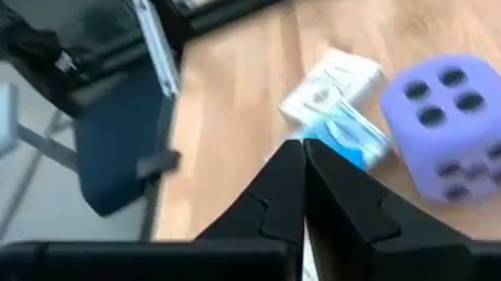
Query: Distance of the purple foam die at x=451, y=109 from the lens?
Result: 269 mm
Query: how far sideways is the purple foam die at x=451, y=109 from the tool tip
Result: Right: 115 mm
